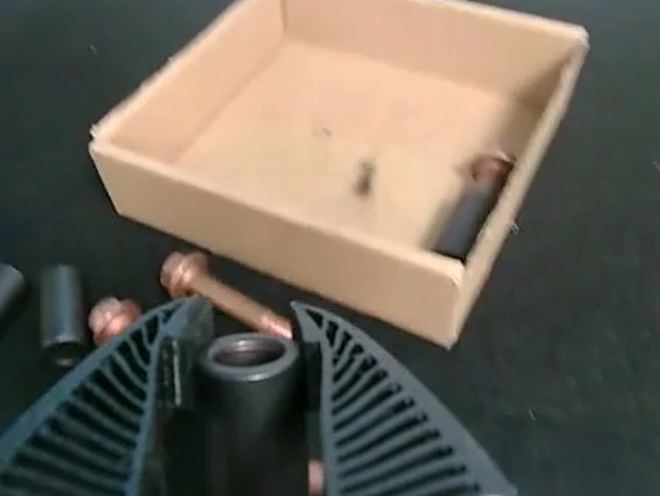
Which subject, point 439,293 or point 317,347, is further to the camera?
point 439,293

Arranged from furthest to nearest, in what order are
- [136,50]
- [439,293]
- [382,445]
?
[136,50] > [439,293] > [382,445]

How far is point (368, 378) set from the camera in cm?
10.8

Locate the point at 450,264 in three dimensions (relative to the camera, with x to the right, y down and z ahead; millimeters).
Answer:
(38, 5, 231)

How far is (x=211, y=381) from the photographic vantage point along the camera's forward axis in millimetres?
115

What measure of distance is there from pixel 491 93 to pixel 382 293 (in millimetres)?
136

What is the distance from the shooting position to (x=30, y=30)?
16.11 inches

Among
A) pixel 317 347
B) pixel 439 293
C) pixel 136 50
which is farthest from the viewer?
pixel 136 50

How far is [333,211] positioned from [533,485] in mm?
124

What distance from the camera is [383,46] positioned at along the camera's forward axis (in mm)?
349

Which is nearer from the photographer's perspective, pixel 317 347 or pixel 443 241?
pixel 317 347

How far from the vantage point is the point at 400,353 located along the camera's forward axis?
0.258m

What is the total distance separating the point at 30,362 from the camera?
0.867ft

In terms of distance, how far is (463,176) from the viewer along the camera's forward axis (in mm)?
303

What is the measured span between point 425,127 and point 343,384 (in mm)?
233

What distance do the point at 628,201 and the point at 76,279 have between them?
0.229 metres

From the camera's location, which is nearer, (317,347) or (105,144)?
(317,347)

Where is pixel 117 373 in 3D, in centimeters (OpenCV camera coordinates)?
(-3.3, 1.9, 10.8)

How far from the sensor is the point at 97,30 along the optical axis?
40.6 cm

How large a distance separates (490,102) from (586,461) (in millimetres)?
168

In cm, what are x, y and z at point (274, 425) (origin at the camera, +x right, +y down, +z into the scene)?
(-0.9, 2.9, 11.8)

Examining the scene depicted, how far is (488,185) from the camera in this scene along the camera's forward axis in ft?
0.936

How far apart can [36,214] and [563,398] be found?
0.230 metres
